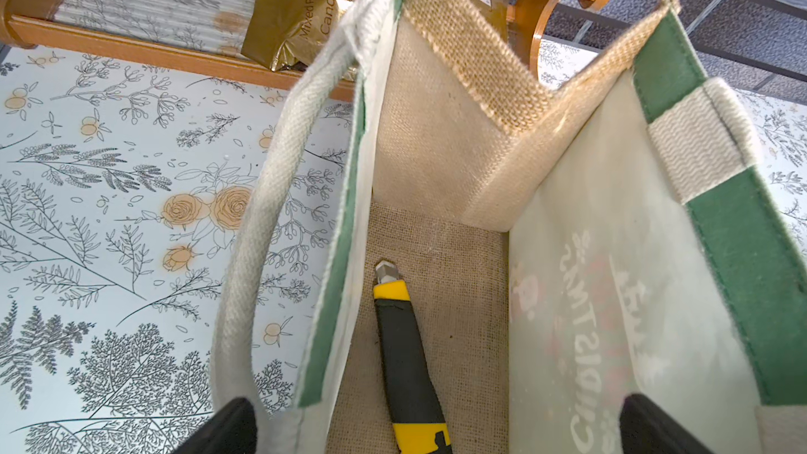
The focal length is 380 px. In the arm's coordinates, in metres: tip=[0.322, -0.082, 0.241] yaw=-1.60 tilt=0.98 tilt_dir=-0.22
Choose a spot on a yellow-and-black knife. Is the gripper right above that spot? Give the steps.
Yellow-and-black knife: at (413, 388)
Spot straight below the gripper: (355, 411)
Gap right in the image ≈ 0.041 m
Gap up in the image ≈ 0.014 m
Image right, in the arm's axes = (cos(yaw), sin(yaw)) = (cos(-1.60), sin(-1.60)) = (-0.029, -1.000)
Image up, in the arm's axes = (-sin(yaw), cos(yaw)) = (1.000, -0.029)
Move = gap right × image right + gap up × image up = 0.041 × (-0.029, -1.000) + 0.014 × (1.000, -0.029) = (0.013, -0.041) m
Target = tip + move = (0.322, -0.082) + (0.013, -0.041) = (0.335, -0.123) m
Length of the move = √(0.013² + (-0.041)²) = 0.043 m
Lined up (within 0.02 m)? 0.043 ≥ 0.02, so no
